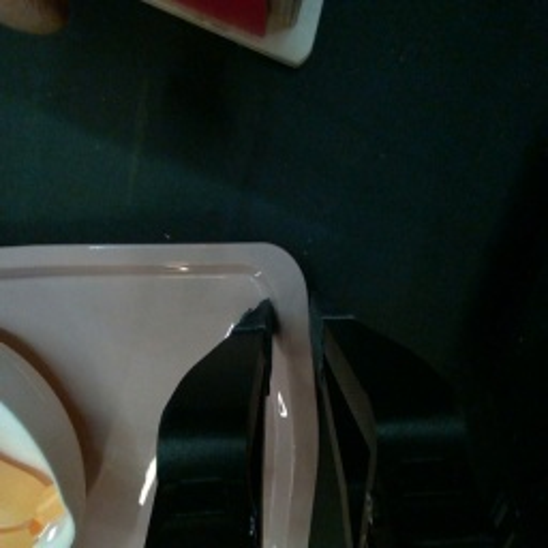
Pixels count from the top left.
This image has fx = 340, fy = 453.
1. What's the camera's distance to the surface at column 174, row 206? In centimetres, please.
About 13.4 cm
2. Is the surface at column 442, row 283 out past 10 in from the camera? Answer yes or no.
No
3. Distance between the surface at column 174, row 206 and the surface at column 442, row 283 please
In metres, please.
About 0.113 m
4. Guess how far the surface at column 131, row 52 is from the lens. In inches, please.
About 4.8 in
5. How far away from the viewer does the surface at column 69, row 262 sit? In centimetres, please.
About 13.5 cm
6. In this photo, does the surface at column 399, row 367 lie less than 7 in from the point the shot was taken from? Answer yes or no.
Yes
